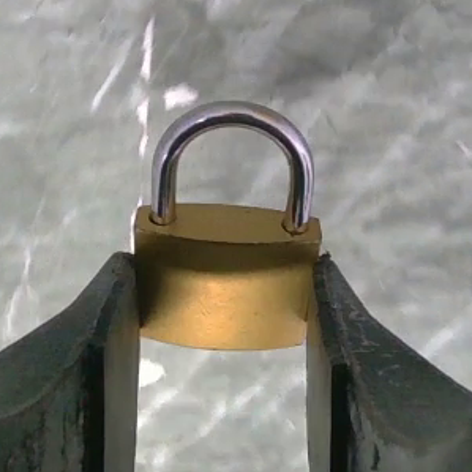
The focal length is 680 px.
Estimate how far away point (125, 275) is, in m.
0.126
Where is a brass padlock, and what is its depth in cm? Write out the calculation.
Position in the image: (223, 256)
Edge pixels: (134, 225), (319, 225)
Apparent span = 319 − 134 = 185 px
Physical span ≈ 3.7 cm
Distance from the camera = focal length × physical span / apparent span = 680 × 3.7 / 185 = 13.6 cm
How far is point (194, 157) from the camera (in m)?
0.194
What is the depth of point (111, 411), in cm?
9.8
